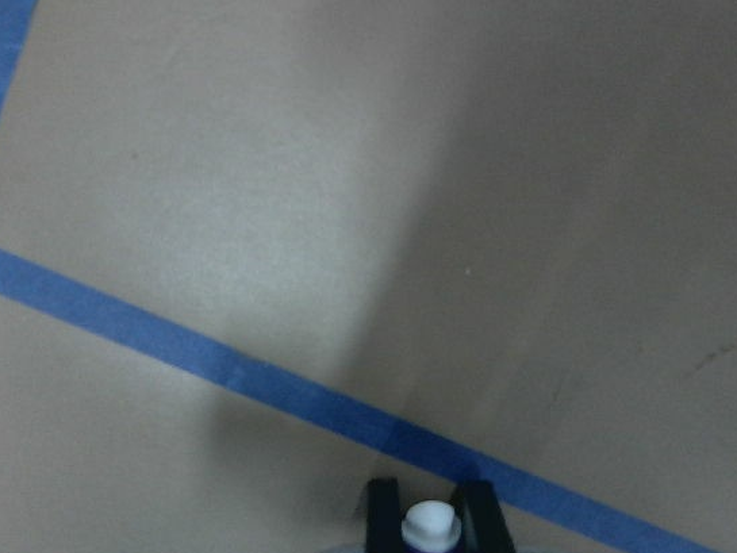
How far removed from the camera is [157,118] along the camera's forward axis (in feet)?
0.44

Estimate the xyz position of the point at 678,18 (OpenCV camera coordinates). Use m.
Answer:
(0.065, -0.054, 0.131)

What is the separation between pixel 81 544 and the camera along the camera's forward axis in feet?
0.51

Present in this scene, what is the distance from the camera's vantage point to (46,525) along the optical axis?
15.5 centimetres

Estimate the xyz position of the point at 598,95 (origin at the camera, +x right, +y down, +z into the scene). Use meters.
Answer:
(0.049, -0.039, 0.134)

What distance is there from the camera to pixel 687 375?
14.7cm

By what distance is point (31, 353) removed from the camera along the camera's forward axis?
14.6 centimetres

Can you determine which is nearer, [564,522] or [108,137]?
[108,137]

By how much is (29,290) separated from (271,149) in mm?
64

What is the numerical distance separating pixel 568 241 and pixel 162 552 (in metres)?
0.12

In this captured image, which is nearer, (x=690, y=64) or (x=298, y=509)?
(x=690, y=64)

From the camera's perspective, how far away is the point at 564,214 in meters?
0.14

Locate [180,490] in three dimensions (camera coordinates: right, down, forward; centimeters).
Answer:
(-4.6, 5.2, 15.3)

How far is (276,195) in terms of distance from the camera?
138 mm

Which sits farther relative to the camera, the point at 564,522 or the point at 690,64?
the point at 564,522

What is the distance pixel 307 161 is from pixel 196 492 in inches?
3.35

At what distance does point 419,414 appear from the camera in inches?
5.87

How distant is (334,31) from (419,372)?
0.254 feet

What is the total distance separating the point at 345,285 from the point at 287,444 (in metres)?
0.04

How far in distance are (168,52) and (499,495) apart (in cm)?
12.7

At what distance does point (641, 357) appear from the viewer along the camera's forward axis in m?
0.15
